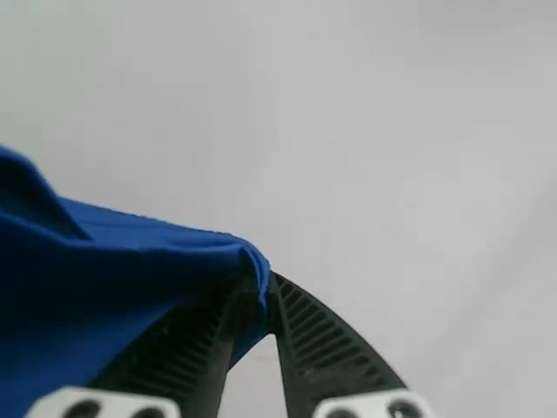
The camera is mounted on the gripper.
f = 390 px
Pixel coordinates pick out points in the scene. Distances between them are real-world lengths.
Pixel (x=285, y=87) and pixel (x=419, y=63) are 14.6 centimeters apart.
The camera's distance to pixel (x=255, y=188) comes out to 37.7 centimeters.
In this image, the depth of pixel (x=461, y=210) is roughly 41.3 centimeters.
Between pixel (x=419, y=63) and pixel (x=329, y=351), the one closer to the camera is pixel (x=329, y=351).
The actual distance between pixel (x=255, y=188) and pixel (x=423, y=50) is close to 23.0 centimeters.
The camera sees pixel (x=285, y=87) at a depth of 38.3 centimeters.
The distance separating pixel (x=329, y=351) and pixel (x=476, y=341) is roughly 38.3 centimeters.
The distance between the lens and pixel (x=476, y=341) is 41.1 centimeters.
